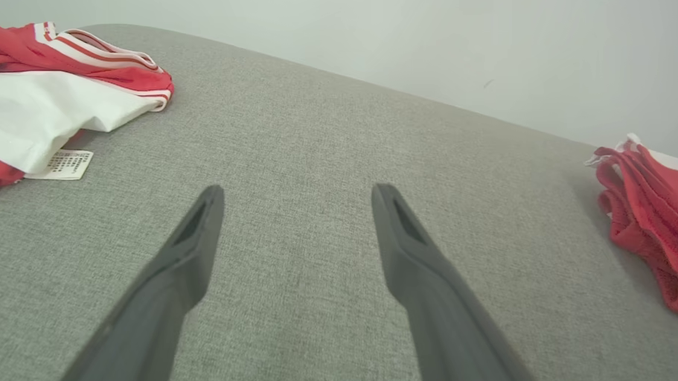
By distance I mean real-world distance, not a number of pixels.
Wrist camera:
<question>What's the straight distance from the point at (328, 362) over to the point at (166, 11)?</question>
<answer>62.3 centimeters</answer>
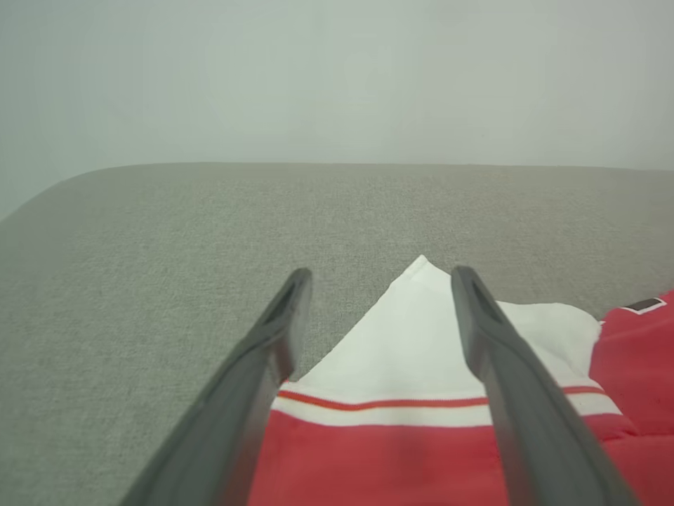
<question>What's the straight distance from the point at (256, 40) over to the point at (83, 55)?</question>
<answer>24.5 centimeters</answer>
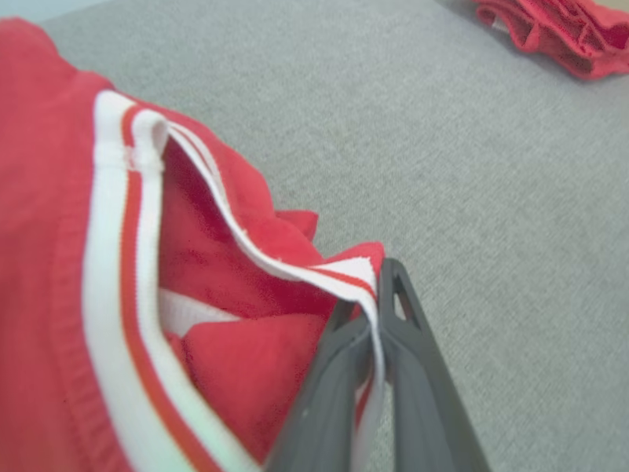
<question>What's the straight distance from the point at (524, 389) over to the point at (498, 454)?</question>
<answer>3.2 centimeters</answer>
